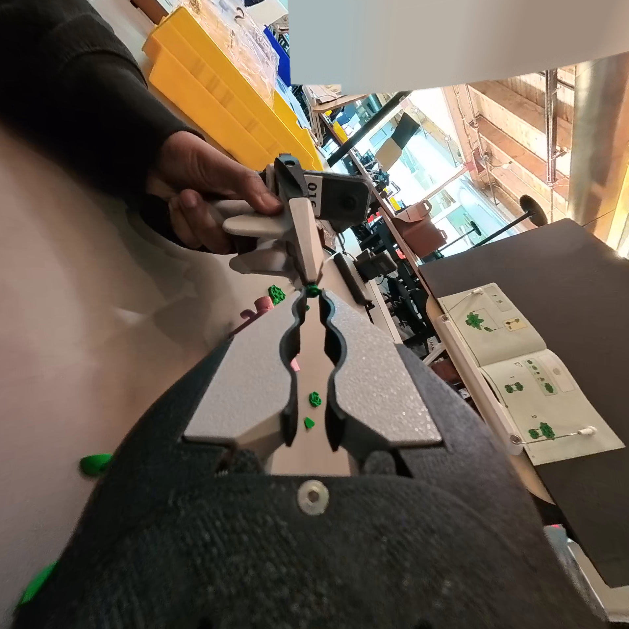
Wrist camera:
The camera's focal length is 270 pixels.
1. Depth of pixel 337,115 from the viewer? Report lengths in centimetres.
roughly 451.9 cm
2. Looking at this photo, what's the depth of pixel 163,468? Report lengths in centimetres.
roughly 5.8 cm
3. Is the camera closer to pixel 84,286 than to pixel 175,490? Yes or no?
no
